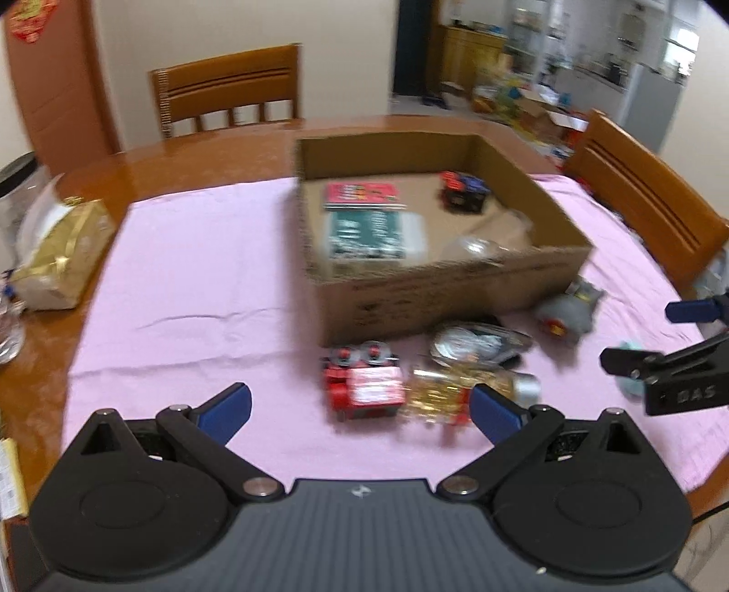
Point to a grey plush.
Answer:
(565, 310)

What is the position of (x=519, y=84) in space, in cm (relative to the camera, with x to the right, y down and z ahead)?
(173.0, -241.8, 282.4)

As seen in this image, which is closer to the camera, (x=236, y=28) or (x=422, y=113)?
(x=236, y=28)

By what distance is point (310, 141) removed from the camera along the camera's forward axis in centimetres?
36.6

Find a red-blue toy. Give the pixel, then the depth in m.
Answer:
(460, 191), 0.355 m

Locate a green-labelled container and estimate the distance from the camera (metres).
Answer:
[369, 235], 0.268 metres

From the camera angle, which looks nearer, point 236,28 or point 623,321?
point 623,321

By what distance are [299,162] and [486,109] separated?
3433mm

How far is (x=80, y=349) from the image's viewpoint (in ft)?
0.80

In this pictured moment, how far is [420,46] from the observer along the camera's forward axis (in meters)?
2.97

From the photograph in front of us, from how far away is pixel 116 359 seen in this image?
0.799 ft

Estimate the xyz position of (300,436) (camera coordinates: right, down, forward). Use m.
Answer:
(-0.041, 0.090, 0.221)

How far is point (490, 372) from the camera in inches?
8.68

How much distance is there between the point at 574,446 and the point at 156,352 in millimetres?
295

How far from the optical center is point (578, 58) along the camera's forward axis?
115.09 inches

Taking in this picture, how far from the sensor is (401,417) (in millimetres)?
233

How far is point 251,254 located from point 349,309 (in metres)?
0.15

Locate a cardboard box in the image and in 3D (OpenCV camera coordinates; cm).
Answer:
(456, 292), at (7.1, -1.1, 24.7)

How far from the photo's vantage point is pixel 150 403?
223mm

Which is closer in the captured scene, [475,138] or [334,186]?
[334,186]

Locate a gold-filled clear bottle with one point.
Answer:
(460, 396)

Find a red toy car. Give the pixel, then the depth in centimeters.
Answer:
(365, 387), 21.9 centimeters

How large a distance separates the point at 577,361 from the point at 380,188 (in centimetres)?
28.2
